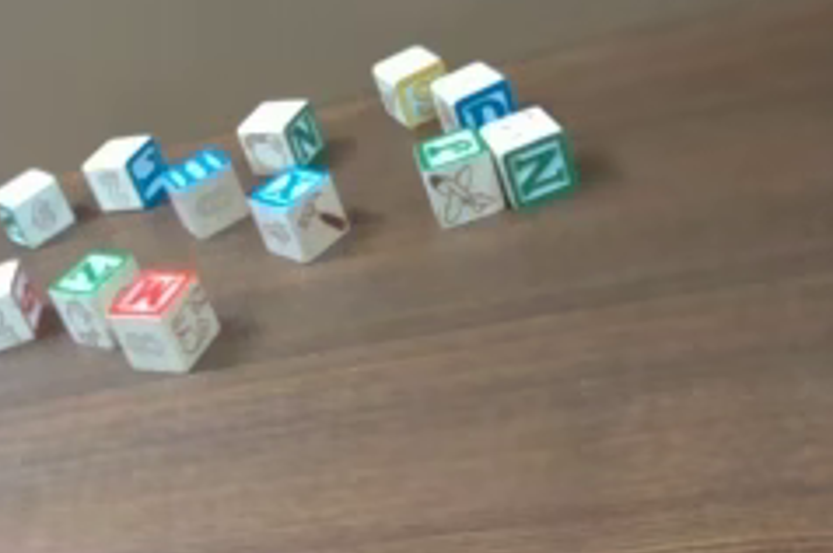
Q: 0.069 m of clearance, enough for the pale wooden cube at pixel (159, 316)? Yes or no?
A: yes
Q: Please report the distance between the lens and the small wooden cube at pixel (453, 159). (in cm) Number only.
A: 48.5
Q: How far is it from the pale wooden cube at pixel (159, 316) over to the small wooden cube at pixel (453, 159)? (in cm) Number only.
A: 13.9
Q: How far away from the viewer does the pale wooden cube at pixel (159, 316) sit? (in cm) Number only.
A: 45.5
